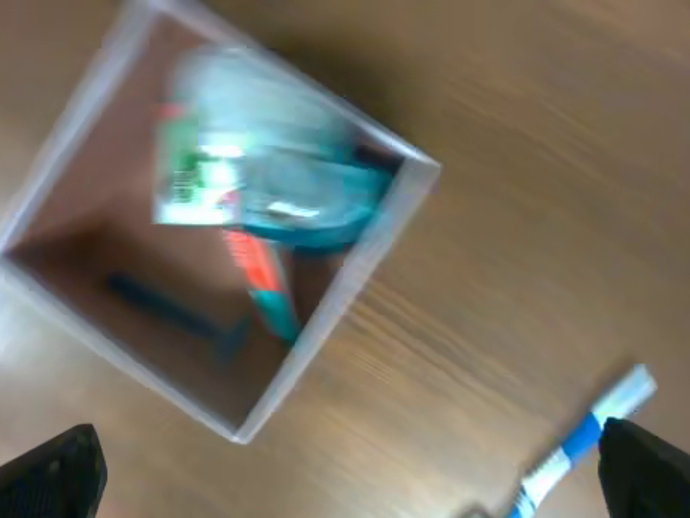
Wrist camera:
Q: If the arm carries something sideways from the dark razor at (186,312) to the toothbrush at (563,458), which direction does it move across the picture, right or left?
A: right
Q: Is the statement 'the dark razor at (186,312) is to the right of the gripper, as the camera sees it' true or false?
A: false
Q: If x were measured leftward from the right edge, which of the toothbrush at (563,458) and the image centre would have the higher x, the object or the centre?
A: the centre
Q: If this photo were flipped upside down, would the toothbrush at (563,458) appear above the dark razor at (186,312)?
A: yes
